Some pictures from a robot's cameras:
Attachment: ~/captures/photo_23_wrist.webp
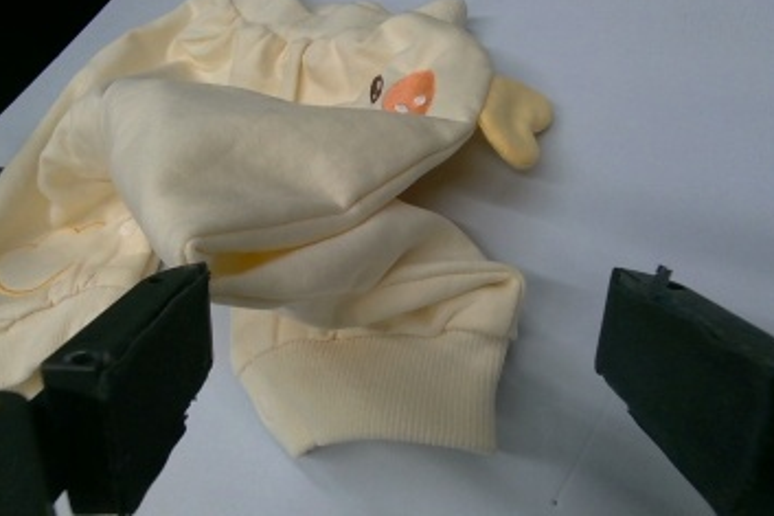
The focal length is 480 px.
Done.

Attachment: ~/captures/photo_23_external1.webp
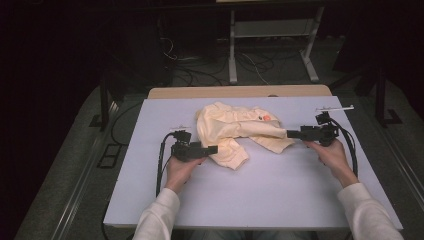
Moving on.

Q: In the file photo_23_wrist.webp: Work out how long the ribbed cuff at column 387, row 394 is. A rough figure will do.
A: 8 cm
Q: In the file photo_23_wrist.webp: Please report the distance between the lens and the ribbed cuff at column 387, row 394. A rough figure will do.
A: 15 cm
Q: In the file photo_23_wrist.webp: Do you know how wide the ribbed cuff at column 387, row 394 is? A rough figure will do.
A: 3 cm
